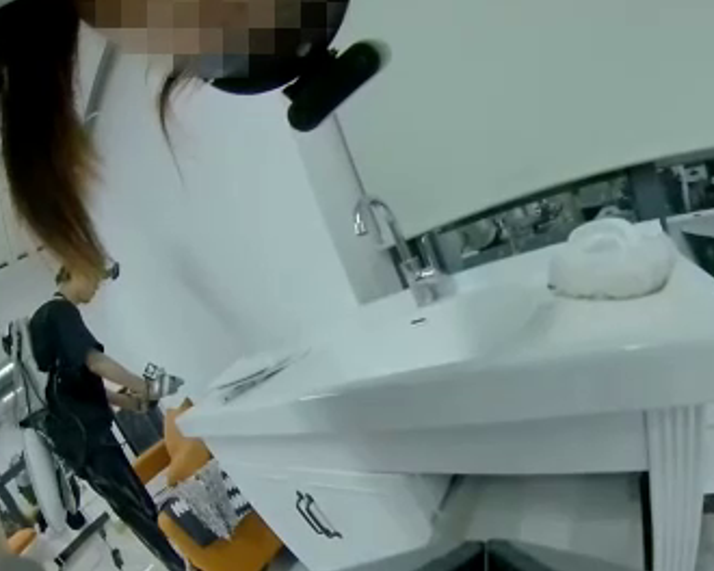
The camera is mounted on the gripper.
> Which one's further back, the point at column 219, row 416 or the tap?
tap
> What depth would a depth sensor at the camera report for the point at column 265, row 360? [centimeters]
86.4
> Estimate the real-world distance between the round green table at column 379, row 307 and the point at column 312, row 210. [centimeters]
no round green table visible
